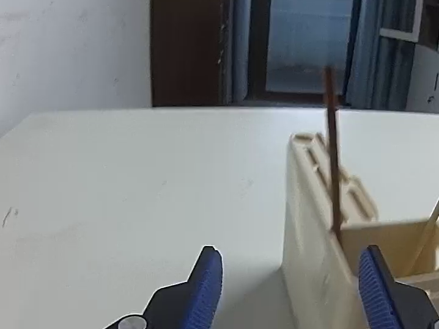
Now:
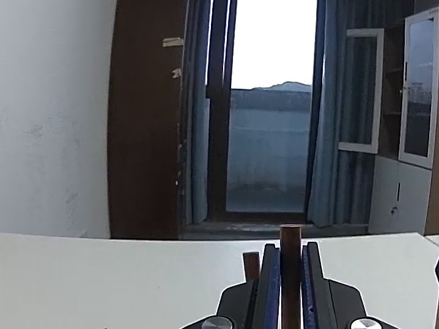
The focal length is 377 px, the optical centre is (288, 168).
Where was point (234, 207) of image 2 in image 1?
[274, 87]
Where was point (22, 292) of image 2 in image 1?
[86, 159]
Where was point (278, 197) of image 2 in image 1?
[318, 79]
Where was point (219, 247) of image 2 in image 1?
[270, 113]
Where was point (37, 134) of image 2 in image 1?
[84, 19]
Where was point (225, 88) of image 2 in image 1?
out of view
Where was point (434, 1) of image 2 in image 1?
out of view
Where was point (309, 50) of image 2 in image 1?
out of view
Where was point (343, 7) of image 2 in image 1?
out of view
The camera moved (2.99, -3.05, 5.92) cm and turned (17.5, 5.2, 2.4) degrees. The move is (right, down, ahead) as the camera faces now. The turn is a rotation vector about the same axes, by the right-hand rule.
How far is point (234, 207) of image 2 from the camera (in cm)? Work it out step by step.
In image 1: (274, 87)
Lens distortion: small
With the camera's turn undone = (274, 87) rotated by (-17.5, -5.2, -2.4) degrees = (239, 205)
Shift in x = 239 - 234 = 5 px, too small to triangulate
Depth ~ 327.5 cm
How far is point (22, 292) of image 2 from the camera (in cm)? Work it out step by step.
In image 1: (86, 159)
Lens distortion: too large to triangulate
Depth ~ 48.5 cm
